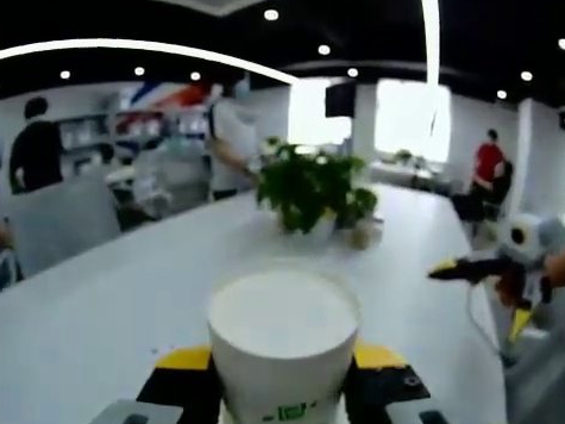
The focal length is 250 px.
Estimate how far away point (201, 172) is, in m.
2.730
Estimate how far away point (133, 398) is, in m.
0.286
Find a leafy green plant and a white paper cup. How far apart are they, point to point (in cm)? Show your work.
Leafy green plant: at (303, 186), depth ≈ 68.6 cm
White paper cup: at (286, 320), depth ≈ 7.7 cm
Offset in the image plane ≈ 18.5 cm
Depth offset = 68.6 − 7.7 = 60.9 cm
Total distance = √(offset in the image plane² + depth offset²) = √(18.5² + 60.9²) = 63.6 cm
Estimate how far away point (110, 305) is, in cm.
48.5
